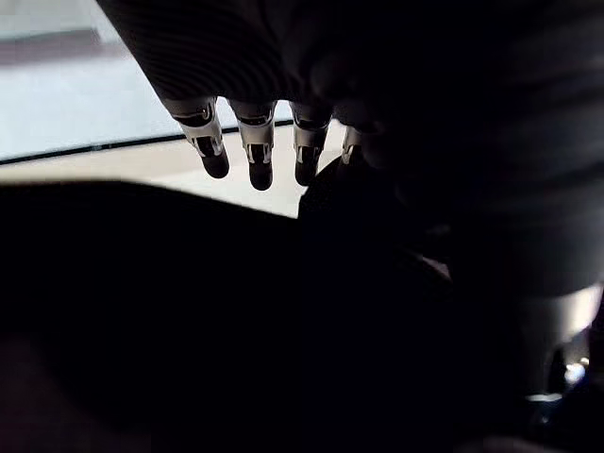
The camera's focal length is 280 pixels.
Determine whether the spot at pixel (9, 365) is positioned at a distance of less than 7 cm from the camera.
No.
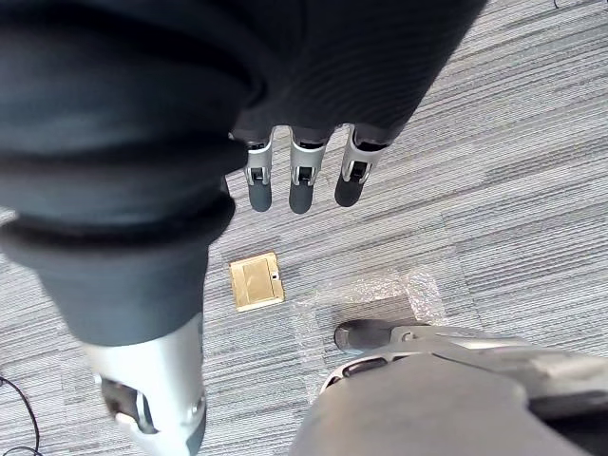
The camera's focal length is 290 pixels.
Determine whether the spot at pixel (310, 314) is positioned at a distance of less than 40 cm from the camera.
No.
